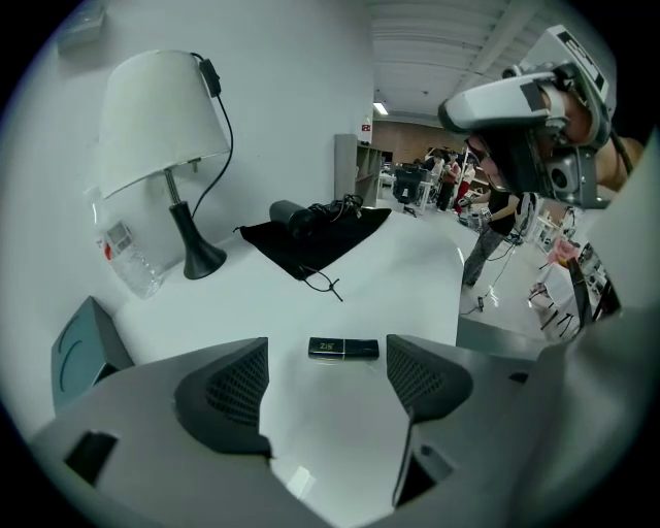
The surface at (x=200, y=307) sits 20 centimetres from the camera.
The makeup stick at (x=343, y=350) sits 15 centimetres from the camera.
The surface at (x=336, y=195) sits 95 centimetres from the camera.
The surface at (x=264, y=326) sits 18 centimetres from the camera.
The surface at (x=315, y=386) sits 13 centimetres from the camera.
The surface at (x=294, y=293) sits 23 centimetres from the camera.
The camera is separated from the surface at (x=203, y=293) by 22 centimetres.
